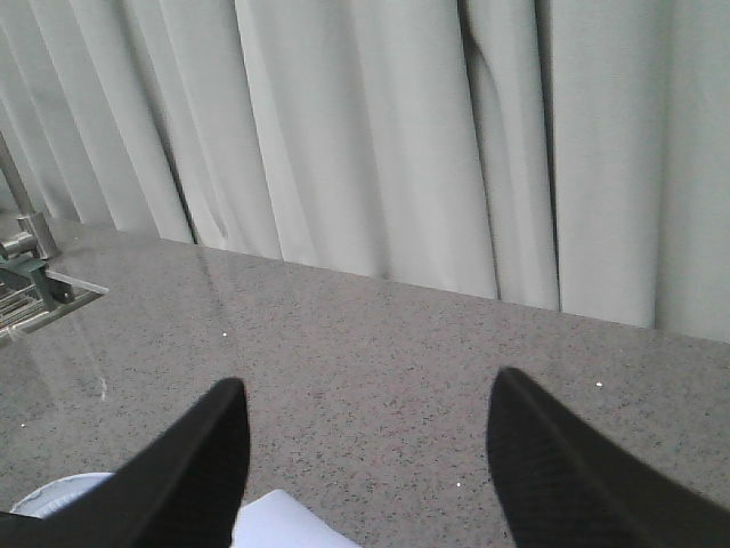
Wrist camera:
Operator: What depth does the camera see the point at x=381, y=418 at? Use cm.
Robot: Roughly 52.2 cm
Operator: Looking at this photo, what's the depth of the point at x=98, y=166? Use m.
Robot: Roughly 1.084 m
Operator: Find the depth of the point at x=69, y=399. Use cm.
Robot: Roughly 63.3 cm
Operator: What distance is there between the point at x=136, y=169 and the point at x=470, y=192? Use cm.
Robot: Roughly 65.3 cm
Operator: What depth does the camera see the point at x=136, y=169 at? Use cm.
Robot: Roughly 101.0 cm
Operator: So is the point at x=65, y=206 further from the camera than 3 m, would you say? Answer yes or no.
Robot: No
